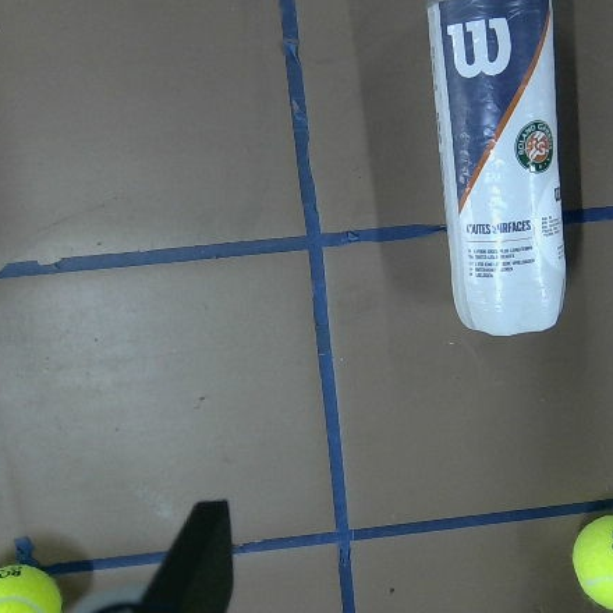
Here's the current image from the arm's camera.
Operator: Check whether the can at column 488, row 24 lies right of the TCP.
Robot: yes
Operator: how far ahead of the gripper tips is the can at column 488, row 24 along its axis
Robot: Around 221 mm to go.
